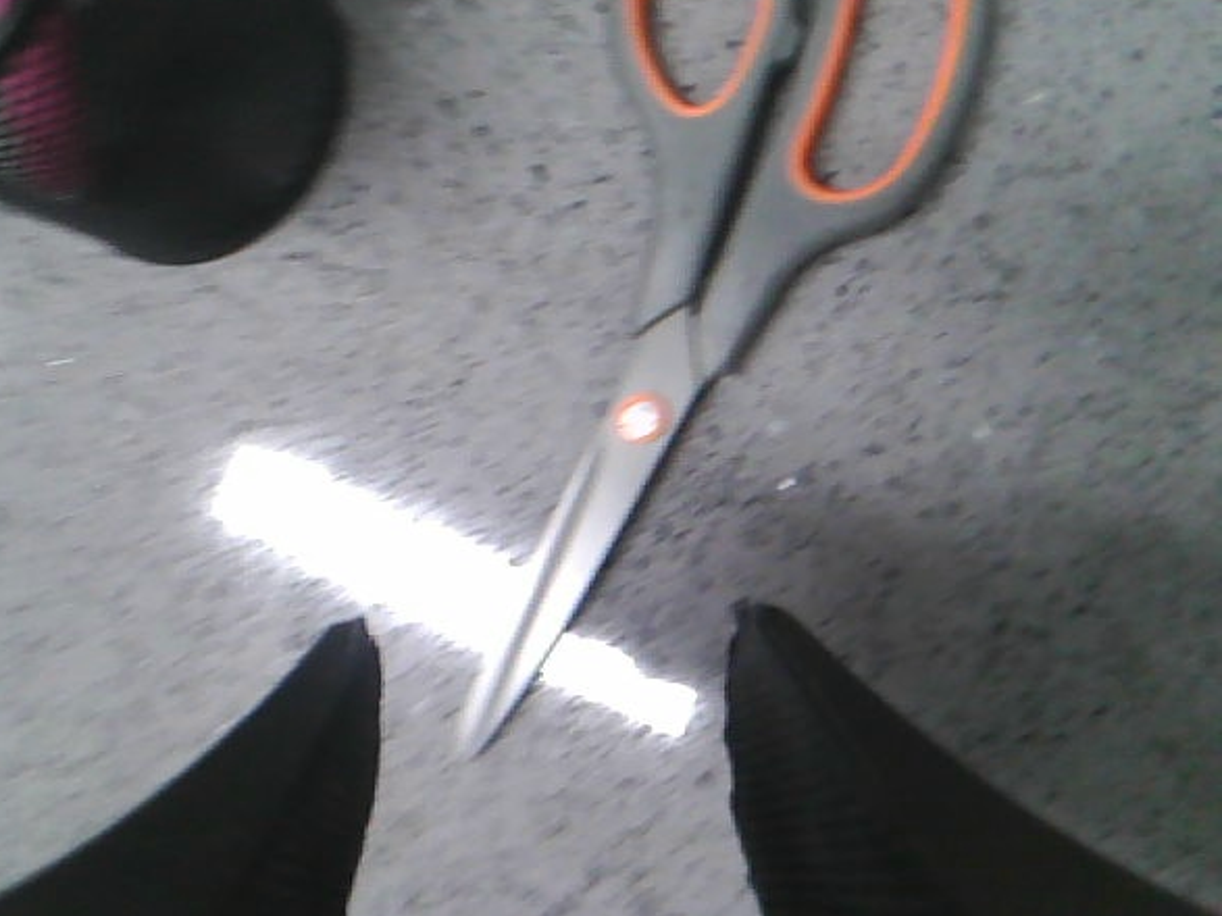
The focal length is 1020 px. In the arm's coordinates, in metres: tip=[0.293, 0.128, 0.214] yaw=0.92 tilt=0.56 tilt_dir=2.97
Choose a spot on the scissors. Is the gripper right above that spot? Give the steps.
Scissors: pixel (748, 211)
Going straight down, the gripper lands at: (701, 624)
Gap right in the picture ~ 0.016 m
Gap up in the picture ~ 0.084 m
Picture right, in the arm's axes = (cos(yaw), sin(yaw)) = (cos(0.92), sin(0.92)) = (0.606, 0.796)
Picture up, in the arm's axes = (-sin(yaw), cos(yaw)) = (-0.796, 0.606)
Move = gap right * picture right + gap up * picture up = 0.016 * (0.606, 0.796) + 0.084 * (-0.796, 0.606) = (-0.057, 0.064) m
New position = tip + move = (0.293, 0.128) + (-0.057, 0.064) = (0.236, 0.192) m
Length of the move = sqrt((-0.057)**2 + 0.064**2) = 0.086 m
Lined up (within 0.02 m)? 0.086 >= 0.02, so no
